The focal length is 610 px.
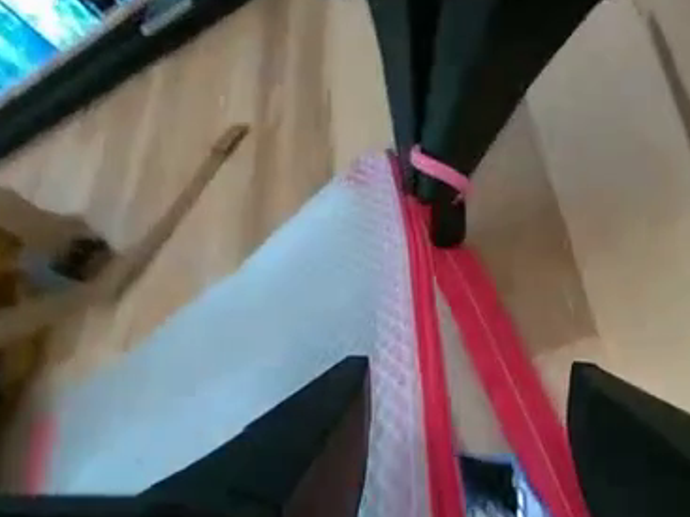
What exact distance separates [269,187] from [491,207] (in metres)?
0.13

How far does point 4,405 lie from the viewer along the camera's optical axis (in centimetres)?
32.5

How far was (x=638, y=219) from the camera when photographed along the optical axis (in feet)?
0.63

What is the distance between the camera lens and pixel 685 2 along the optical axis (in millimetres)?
236

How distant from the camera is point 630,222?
19.4cm

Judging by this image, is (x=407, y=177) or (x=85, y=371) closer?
(x=407, y=177)

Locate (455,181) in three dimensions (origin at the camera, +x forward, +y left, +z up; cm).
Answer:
(17.0, -3.1, 2.2)

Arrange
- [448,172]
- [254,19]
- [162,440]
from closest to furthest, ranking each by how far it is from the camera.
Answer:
[448,172]
[162,440]
[254,19]

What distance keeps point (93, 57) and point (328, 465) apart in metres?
0.57

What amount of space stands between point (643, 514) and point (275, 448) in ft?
0.15

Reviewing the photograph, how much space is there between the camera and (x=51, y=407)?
322 mm

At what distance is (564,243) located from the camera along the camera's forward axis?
204 millimetres

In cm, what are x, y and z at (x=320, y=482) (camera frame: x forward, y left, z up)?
(7.3, 0.3, -2.7)

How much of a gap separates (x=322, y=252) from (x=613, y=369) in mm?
123

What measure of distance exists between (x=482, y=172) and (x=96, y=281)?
23.1 centimetres

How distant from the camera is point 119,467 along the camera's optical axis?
0.829ft

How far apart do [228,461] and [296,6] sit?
41.7cm

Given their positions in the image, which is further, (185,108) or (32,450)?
(185,108)

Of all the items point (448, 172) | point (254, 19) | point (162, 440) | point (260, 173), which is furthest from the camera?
point (254, 19)

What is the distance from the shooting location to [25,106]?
0.60m

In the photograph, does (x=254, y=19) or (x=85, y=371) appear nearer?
(x=85, y=371)

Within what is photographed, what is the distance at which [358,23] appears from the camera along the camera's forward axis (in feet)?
1.22

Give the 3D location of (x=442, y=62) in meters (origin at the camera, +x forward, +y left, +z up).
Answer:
(0.161, -0.026, 0.052)
